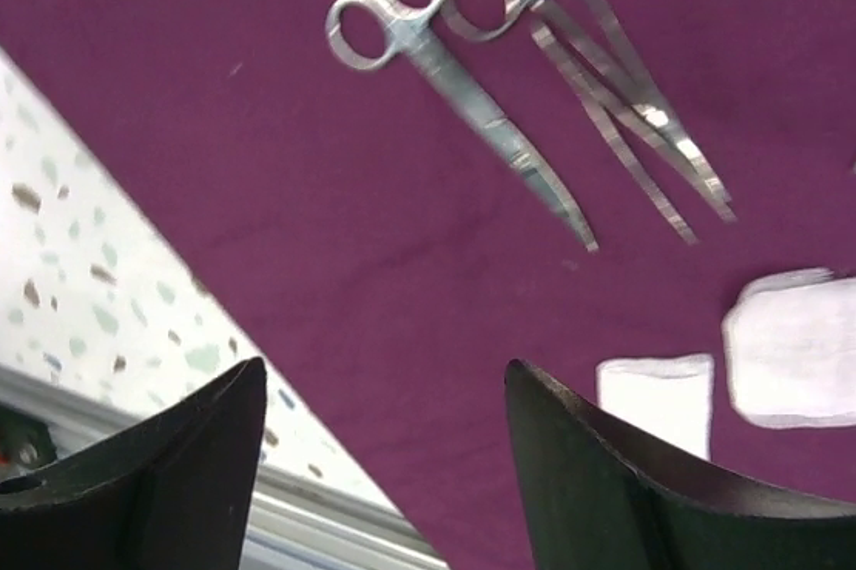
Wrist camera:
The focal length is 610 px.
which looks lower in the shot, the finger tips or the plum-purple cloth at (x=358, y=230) The finger tips.
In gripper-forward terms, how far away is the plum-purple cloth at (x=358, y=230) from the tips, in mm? Roughly 121 mm.
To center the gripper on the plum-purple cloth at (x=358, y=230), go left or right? Left.
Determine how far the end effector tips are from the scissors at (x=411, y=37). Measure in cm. Roughly 13.6 cm.
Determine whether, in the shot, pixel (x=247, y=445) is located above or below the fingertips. Below.
